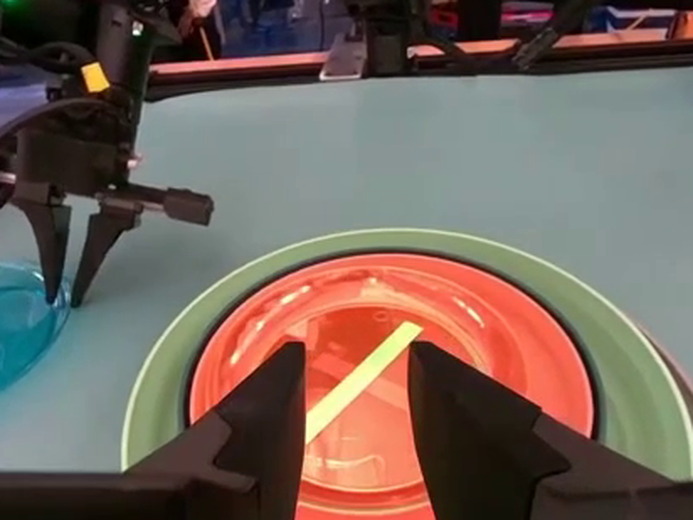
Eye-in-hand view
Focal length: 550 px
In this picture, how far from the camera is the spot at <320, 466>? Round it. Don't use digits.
twenty-five centimetres
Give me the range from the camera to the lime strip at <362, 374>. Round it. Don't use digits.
twenty-nine centimetres
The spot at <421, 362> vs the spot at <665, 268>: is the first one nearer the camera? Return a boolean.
true
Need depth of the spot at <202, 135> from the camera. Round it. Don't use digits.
sixty centimetres
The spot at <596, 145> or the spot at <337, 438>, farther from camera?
the spot at <596, 145>
